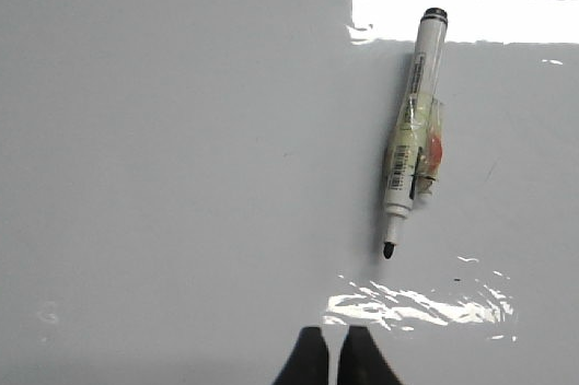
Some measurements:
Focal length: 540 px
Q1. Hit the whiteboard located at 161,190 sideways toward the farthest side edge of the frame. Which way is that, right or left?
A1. right

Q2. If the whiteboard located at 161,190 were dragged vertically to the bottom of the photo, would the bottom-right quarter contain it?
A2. no

